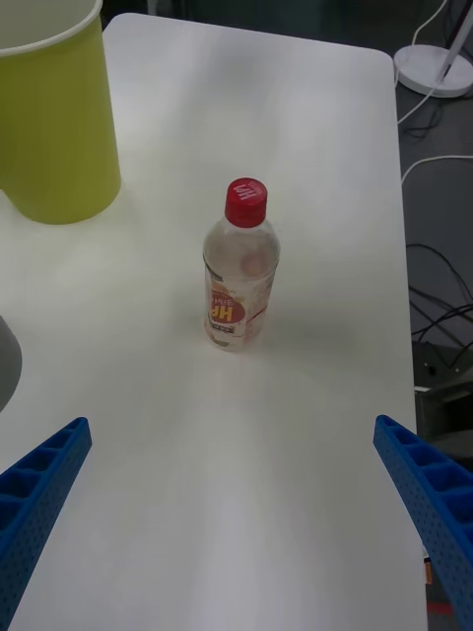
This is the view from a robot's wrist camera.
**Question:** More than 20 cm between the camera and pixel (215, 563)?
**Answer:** Yep

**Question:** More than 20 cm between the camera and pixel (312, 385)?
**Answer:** Yep

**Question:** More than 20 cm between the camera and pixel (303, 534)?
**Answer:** Yep

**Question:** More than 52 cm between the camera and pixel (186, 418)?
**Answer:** Nope

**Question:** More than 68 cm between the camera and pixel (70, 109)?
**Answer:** Nope

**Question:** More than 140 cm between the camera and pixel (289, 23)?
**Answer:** Yep

